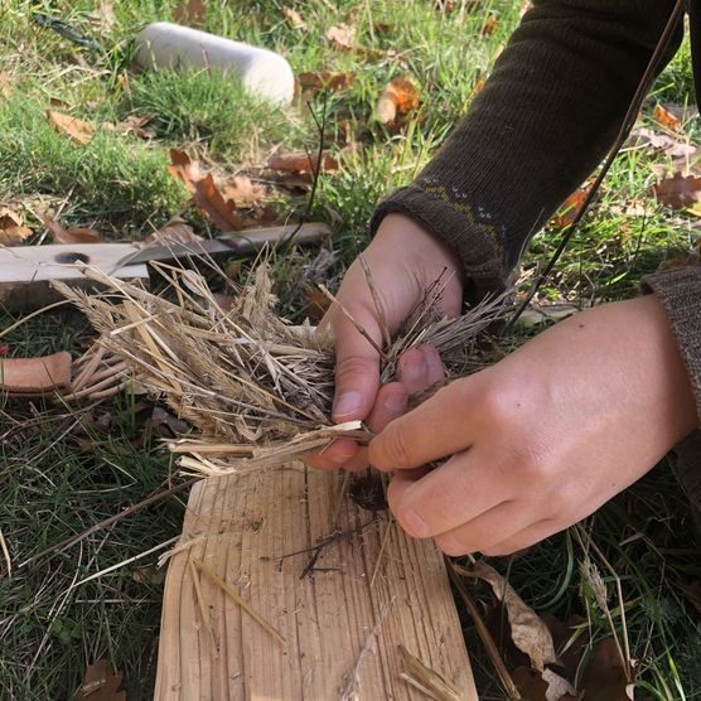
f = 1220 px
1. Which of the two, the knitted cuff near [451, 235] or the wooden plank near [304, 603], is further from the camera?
knitted cuff
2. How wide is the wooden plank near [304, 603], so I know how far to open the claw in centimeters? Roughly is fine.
14
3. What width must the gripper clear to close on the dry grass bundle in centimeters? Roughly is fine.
10
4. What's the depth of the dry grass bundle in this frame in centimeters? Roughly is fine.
62
